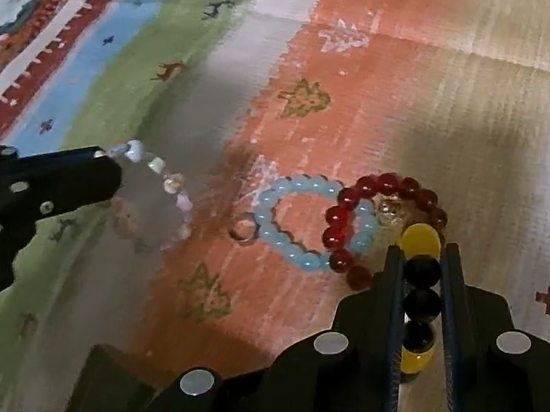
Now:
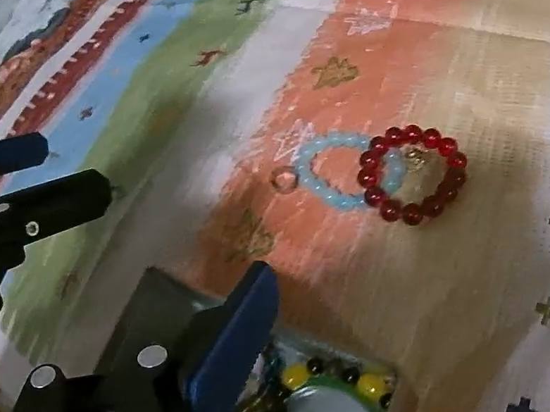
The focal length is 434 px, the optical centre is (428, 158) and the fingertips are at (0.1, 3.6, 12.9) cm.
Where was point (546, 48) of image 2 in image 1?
[544, 80]
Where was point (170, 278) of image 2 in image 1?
[116, 348]
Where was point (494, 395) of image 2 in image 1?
out of view
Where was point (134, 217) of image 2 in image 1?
[88, 260]
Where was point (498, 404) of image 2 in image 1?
out of view
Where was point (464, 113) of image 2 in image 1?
[447, 157]
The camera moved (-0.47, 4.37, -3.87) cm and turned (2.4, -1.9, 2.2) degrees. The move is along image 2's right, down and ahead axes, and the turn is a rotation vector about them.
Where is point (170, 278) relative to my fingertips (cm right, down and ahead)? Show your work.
In image 1: (116, 348)
Lens distortion: too large to triangulate
Estimated depth ~ 18.3 cm
Right of the camera ~ -12.9 cm
Down from the camera ~ 6.0 cm
Offset = (right, down, depth) - fingertips = (-12.9, 6.0, 18.3) - (0.1, 3.6, 12.9) = (-13.0, 2.4, 5.4) cm
Between the fingers? no
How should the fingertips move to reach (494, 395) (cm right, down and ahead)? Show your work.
In image 1: out of view, so can't triangulate
Estimated depth ~ 19.0 cm
Right of the camera ~ 3.2 cm
Down from the camera ~ 11.7 cm
Offset = (right, down, depth) - fingertips = (3.2, 11.7, 19.0) - (0.1, 3.6, 12.9) = (3.1, 8.1, 6.1) cm
Between the fingers? no
